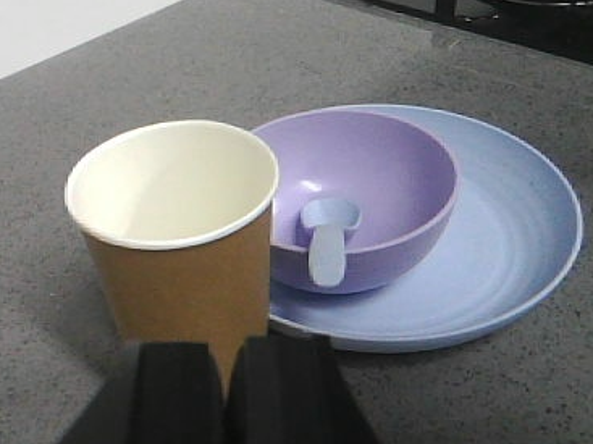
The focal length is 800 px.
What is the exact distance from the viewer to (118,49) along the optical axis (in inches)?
28.24

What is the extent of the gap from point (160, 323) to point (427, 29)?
469mm

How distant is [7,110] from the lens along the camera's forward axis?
638mm

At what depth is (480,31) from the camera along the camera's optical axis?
2.276 feet

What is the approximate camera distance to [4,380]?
1.337ft

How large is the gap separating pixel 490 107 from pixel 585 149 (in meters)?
0.08

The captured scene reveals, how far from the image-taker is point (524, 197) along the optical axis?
1.602 ft

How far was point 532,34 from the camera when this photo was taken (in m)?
0.68

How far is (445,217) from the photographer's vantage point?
1.331 feet

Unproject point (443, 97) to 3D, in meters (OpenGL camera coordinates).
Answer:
(0.110, 0.094, -0.612)

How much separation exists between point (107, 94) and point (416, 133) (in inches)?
11.59

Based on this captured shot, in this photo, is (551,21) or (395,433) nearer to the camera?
(395,433)

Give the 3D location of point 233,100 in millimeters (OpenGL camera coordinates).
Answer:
(-50, 96, -629)

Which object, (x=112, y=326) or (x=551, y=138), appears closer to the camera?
(x=112, y=326)

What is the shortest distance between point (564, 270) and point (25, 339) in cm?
28.3

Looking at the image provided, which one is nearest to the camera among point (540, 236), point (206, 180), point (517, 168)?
point (206, 180)

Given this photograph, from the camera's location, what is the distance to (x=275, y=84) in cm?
64.4

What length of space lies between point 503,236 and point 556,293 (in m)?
0.04

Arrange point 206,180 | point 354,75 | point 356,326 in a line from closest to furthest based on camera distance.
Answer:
point 206,180 → point 356,326 → point 354,75

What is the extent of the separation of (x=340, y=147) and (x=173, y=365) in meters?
0.39

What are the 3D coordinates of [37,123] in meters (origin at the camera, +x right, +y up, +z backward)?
(-0.206, 0.078, -0.620)

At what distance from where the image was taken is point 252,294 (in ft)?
1.10

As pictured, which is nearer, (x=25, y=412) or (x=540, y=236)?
(x=25, y=412)
